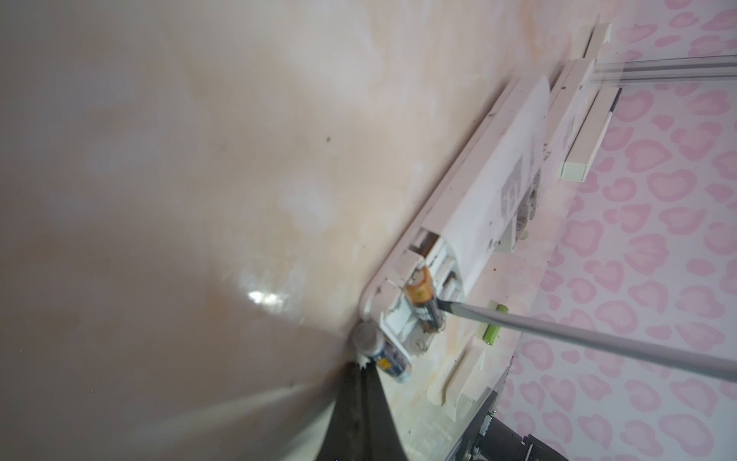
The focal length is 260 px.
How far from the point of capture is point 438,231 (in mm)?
87

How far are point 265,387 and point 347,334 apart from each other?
0.029 metres

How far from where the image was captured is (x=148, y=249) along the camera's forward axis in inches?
1.59

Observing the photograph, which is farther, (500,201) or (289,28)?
(500,201)

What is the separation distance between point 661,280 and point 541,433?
1.477ft

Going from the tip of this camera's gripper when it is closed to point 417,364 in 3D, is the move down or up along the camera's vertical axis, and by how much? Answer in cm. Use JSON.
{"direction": "down", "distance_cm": 2.1}

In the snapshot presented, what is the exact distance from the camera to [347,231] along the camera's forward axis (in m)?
0.072

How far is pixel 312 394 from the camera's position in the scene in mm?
83

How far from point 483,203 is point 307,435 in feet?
0.332

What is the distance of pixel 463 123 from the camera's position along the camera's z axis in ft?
0.338

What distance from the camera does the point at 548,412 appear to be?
2.194 feet

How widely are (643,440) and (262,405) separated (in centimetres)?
90.6

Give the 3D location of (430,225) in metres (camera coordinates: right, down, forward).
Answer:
(0.025, -0.002, 0.089)

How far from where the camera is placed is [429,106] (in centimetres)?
8.3

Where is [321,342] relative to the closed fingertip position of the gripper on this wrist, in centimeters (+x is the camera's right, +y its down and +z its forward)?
(-1.1, -1.9, -1.6)

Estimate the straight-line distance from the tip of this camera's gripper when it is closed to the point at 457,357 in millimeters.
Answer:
155

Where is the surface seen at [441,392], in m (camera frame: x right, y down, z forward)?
(0.067, 0.124, 0.210)

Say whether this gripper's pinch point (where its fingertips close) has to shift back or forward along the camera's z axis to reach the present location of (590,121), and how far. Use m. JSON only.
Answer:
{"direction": "forward", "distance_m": 0.260}

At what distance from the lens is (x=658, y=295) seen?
1.885 feet

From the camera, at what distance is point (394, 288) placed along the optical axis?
0.270 ft

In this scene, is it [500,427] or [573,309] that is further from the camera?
[573,309]

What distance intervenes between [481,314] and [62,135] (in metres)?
0.106

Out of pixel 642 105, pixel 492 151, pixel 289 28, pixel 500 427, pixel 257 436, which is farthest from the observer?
pixel 642 105

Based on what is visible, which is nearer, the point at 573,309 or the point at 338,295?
the point at 338,295

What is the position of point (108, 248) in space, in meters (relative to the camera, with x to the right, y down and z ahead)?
(-0.036, 0.002, 0.037)

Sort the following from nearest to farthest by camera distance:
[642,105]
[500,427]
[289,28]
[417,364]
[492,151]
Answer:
[289,28]
[492,151]
[417,364]
[500,427]
[642,105]

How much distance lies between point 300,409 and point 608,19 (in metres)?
0.432
